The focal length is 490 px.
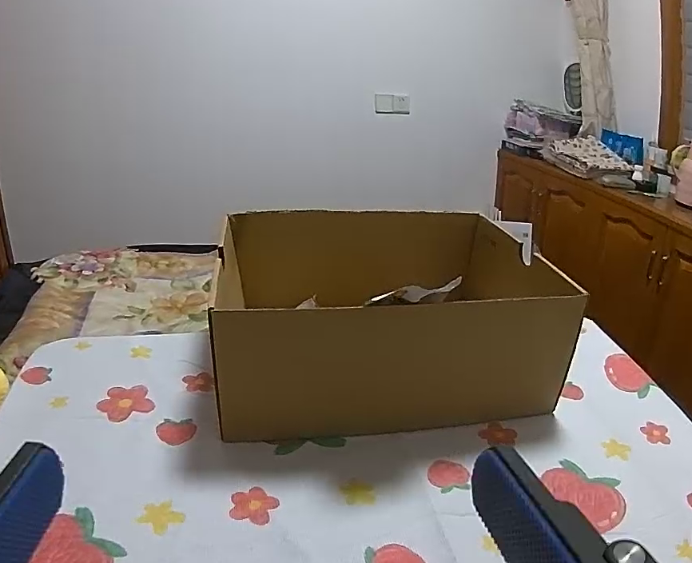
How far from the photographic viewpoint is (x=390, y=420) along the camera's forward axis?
38.5 centimetres

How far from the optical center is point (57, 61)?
5.616ft

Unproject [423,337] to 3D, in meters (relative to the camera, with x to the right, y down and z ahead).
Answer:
(0.057, 0.040, 0.353)

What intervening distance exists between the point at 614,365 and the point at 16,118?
2.321m

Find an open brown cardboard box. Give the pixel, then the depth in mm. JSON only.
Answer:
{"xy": [393, 360], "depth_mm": 357}

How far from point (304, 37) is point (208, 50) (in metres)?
0.416

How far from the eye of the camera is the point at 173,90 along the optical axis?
191.5 cm

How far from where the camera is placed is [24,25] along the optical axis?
159.5cm

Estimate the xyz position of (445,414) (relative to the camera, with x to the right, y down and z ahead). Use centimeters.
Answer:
(8.5, 10.9, 39.4)

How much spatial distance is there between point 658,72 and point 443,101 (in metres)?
1.059

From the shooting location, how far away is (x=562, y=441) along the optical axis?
386 mm

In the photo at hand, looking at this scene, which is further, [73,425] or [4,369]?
[4,369]

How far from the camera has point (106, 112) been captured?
6.139 ft

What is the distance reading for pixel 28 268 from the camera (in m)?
1.180

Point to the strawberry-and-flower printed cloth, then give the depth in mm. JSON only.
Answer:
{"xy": [273, 544], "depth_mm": 281}

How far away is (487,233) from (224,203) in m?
1.802

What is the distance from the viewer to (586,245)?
1.798 meters

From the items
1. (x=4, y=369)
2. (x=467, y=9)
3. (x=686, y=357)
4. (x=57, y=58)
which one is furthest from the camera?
(x=467, y=9)

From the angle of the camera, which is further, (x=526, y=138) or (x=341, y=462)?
(x=526, y=138)
